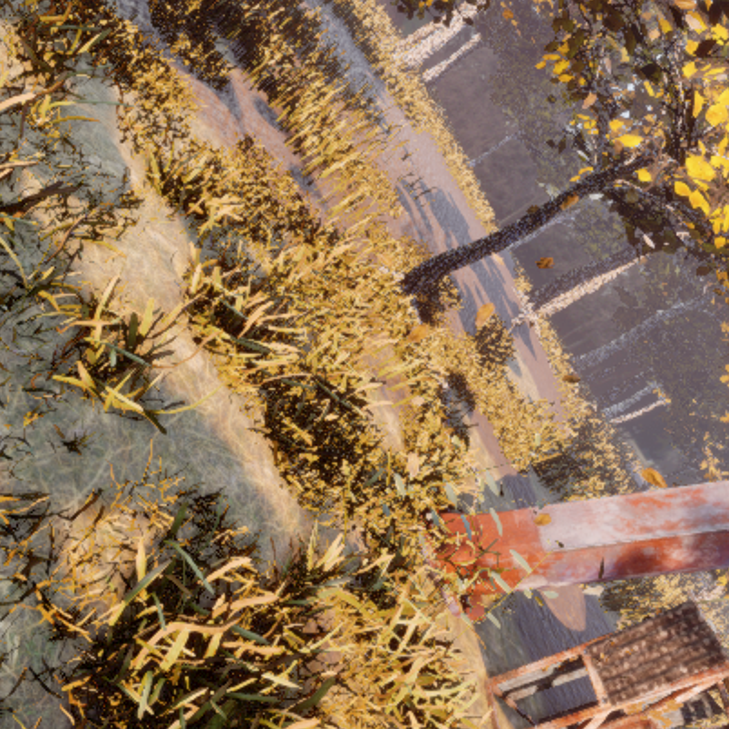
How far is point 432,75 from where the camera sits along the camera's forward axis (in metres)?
60.5

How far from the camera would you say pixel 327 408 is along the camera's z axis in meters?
9.38

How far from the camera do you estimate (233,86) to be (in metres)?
15.0

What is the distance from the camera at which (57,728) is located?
4.33 metres

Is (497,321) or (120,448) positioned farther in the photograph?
(497,321)

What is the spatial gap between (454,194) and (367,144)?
17.2 meters

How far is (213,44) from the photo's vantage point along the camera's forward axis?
13931 millimetres

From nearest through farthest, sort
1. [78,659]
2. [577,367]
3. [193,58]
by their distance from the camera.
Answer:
1. [78,659]
2. [193,58]
3. [577,367]

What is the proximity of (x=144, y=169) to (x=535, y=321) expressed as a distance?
39077mm

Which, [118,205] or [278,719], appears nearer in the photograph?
[278,719]

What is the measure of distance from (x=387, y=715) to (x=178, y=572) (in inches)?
134

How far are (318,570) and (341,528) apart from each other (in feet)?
6.11

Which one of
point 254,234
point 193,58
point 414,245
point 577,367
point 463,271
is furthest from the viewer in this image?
point 577,367

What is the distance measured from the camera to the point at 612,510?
12386mm

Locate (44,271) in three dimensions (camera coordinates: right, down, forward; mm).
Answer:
(-3573, -1058, 6216)

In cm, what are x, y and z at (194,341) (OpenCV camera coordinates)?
(-237, -35, 797)

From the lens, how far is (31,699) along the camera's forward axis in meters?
4.25

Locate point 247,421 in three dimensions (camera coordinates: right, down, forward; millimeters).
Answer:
(-1666, 767, 8214)

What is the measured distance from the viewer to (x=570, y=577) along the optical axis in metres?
12.1

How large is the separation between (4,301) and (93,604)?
3.03 m

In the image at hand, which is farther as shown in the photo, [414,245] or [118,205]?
[414,245]

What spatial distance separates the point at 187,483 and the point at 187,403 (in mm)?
1053

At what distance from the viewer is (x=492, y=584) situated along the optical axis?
11.8 metres
